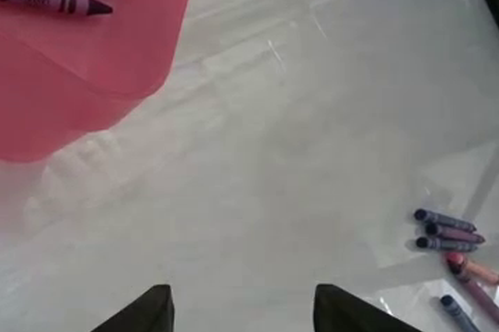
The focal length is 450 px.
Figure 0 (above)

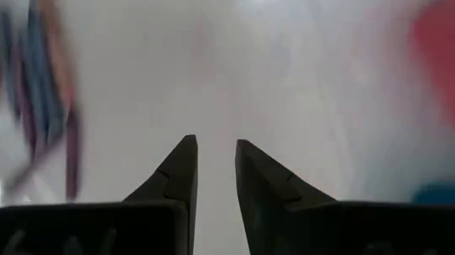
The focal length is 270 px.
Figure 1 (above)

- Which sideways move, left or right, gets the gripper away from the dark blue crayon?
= right
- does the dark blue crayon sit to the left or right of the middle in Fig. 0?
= right
